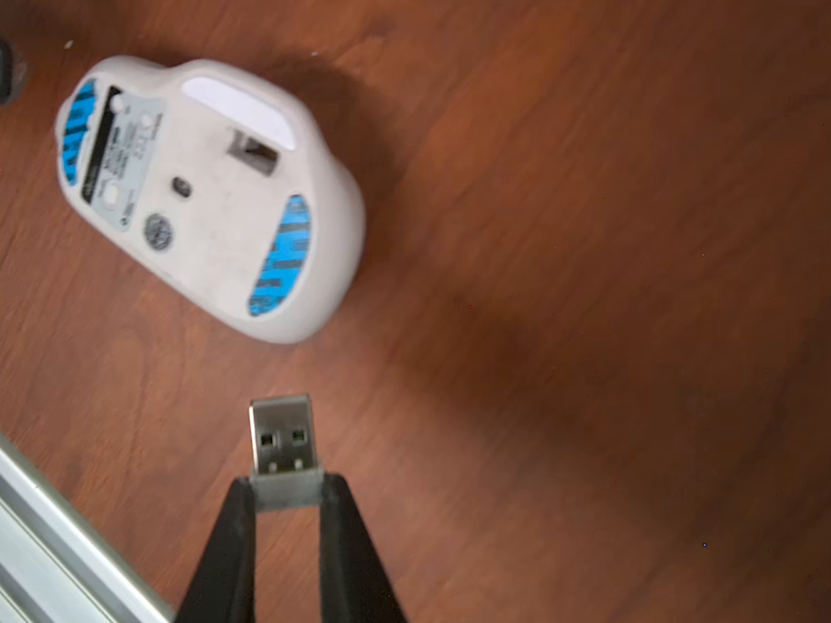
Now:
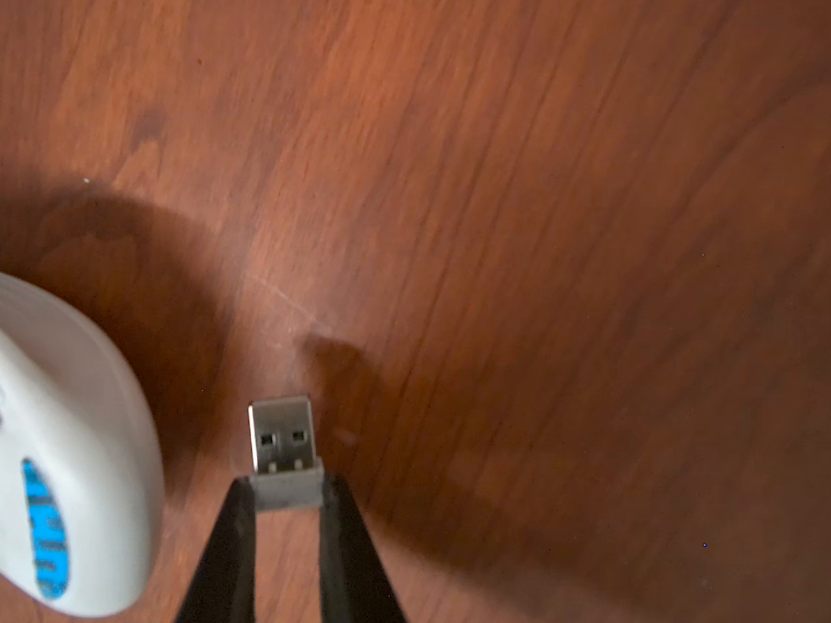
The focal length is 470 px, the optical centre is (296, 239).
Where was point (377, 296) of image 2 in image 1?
[519, 179]
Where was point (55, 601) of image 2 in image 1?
[260, 316]
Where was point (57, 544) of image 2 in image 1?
[294, 263]
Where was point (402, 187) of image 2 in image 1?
[557, 109]
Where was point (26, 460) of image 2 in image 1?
[295, 196]
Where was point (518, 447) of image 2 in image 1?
[592, 300]
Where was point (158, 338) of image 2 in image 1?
hidden
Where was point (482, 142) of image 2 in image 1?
[618, 92]
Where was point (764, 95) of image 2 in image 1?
[793, 102]
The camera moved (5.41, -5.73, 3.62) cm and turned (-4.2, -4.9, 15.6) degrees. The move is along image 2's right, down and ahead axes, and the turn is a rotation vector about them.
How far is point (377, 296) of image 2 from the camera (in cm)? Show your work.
Match in image 1: (519, 179)
Lens distortion: small
Corrected for the turn = (519, 179) rotated by (4.2, 4.9, -15.6) degrees = (543, 73)
Disparity in y = 73 - 296 = -223 px
Pixels from centre = 73 - 239 = -166 px
Depth = (focal length * move down - pixels from centre * move ahead) / disparity = (470 * (-5.73) - (-166) * 3.62) / (-223) = (-2693.1 - (-600.92)) / (-223) = -2092.18 / (-223) = 9.4 cm
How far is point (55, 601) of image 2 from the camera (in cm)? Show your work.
Match in image 1: (260, 316)
Lens distortion: small, but non-square pixels can throw off triangulation
Estimated depth ~ 9.5 cm
